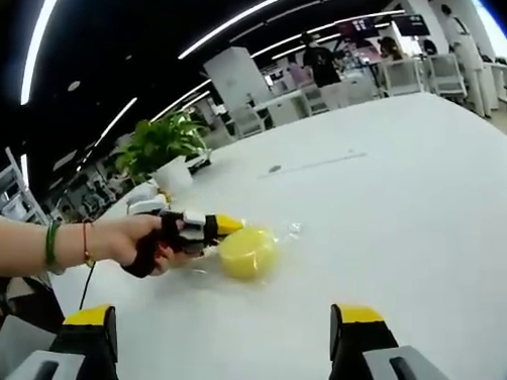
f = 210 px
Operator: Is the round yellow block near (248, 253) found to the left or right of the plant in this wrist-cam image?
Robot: right
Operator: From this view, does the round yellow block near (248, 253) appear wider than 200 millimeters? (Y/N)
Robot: N
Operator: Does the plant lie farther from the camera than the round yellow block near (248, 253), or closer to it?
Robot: farther
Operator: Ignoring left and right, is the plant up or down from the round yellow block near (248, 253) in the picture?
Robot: up
